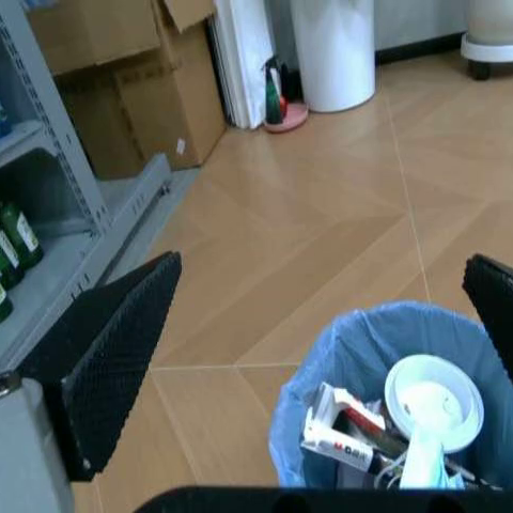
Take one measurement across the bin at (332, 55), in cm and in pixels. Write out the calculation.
Actual size ≈ 33.6 cm
Endpoints: (298, 56), (373, 54)
Apparent size = √((373 - 298)² + (56 - 54)²) = 75 px
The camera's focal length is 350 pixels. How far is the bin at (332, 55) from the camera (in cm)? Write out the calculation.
Depth = focal length × actual size / apparent size = 350 × 33.6 / 75 = 156.8 cm
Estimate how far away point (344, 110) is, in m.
1.578
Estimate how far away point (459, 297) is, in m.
0.728
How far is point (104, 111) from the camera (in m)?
1.405
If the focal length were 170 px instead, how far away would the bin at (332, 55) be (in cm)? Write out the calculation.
Depth = focal length × actual size / apparent size = 170 × 33.6 / 75 = 76.2 cm
